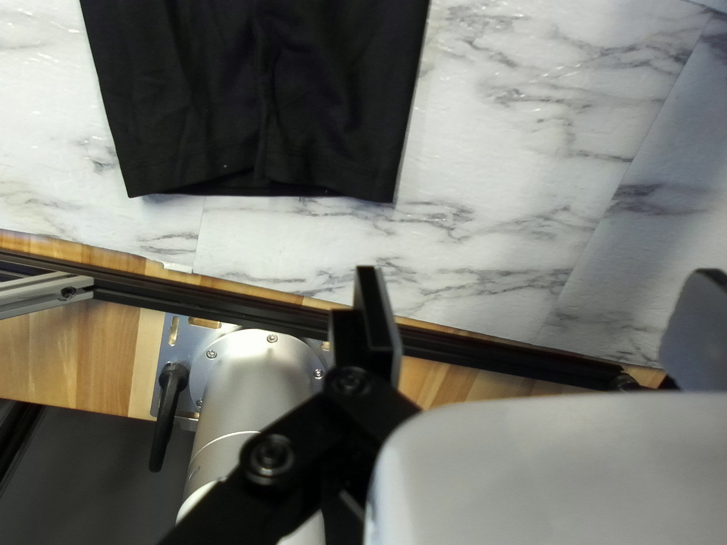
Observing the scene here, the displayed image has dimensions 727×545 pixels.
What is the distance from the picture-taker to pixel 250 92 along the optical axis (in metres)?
0.363

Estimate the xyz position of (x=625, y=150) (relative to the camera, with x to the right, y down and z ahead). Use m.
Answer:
(0.194, -0.092, 0.423)

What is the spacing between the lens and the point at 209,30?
34.2 centimetres

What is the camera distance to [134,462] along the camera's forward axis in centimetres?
83.9

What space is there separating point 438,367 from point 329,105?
0.264 meters

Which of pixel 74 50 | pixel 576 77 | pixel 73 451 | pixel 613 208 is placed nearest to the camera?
pixel 74 50

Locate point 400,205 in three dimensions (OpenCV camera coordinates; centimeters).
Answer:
(2.8, -5.2, 41.9)

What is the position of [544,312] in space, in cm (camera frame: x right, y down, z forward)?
(15.6, 3.5, 48.5)

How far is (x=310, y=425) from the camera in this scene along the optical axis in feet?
0.333

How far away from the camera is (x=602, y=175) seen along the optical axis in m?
0.430

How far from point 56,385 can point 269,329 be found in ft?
0.688

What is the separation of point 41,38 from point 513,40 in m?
0.314

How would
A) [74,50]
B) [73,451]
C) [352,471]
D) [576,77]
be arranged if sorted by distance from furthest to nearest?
1. [73,451]
2. [576,77]
3. [74,50]
4. [352,471]

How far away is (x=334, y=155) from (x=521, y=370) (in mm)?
262

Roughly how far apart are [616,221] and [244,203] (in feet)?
0.974

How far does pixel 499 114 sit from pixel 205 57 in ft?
0.692

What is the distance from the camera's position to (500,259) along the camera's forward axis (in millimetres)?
454

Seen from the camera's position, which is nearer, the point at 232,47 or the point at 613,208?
the point at 232,47

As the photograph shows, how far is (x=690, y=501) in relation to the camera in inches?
2.71

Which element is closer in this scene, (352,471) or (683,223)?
(352,471)

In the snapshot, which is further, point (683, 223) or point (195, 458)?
point (683, 223)

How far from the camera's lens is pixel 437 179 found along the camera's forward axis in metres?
0.413

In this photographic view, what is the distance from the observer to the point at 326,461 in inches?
3.89
